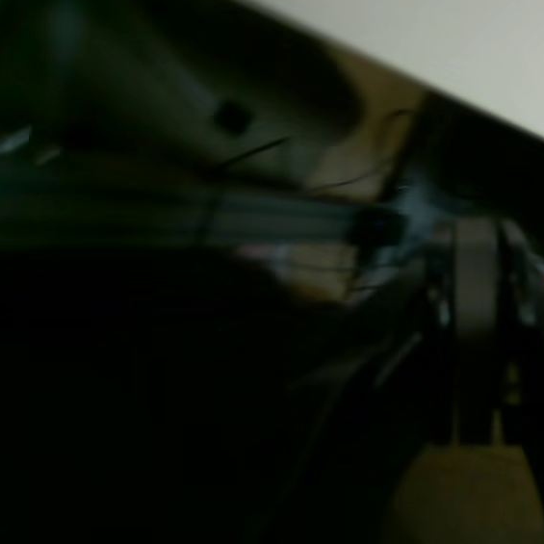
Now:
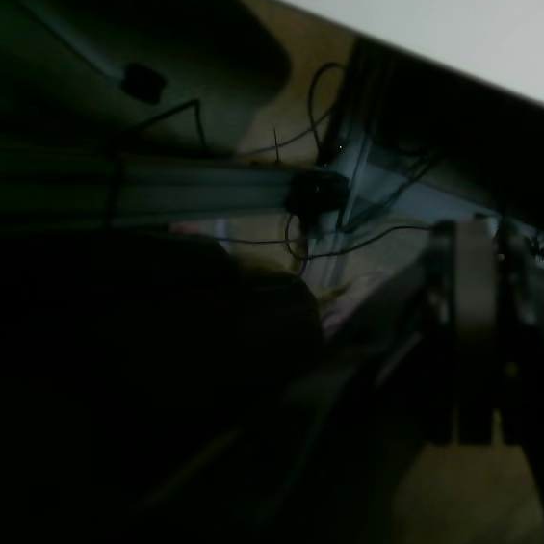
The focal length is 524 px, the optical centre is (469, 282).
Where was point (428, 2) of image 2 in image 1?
[513, 85]
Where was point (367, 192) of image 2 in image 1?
[423, 230]
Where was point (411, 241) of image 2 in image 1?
hidden
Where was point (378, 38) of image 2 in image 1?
[471, 110]
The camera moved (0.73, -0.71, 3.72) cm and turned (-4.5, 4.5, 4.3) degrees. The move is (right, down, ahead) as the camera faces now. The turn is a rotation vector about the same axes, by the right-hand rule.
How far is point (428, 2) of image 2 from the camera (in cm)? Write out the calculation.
In image 1: (513, 85)
Lens distortion: small
Corrected for the turn = (513, 85) rotated by (4.5, -4.5, -4.3) degrees = (456, 36)
Disparity in y = 36 − 2 = 34 px
Pixels from centre = 36 − 282 = -246 px
Depth = (focal length × move down − pixels from centre × move ahead) / disparity = (524 × (-0.71) − (-246) × 3.72) / 34 = (-372.04 − (-915.12)) / 34 = 543.08 / 34 = 16.0 cm
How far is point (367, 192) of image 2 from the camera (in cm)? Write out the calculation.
In image 1: (423, 230)
Lens distortion: small
Corrected for the turn = (423, 230) rotated by (4.5, -4.5, -4.3) degrees = (375, 193)
Disparity in x = 375 − 367 = 8 px, too small to triangulate
Depth by eye ≈ 93.3 cm
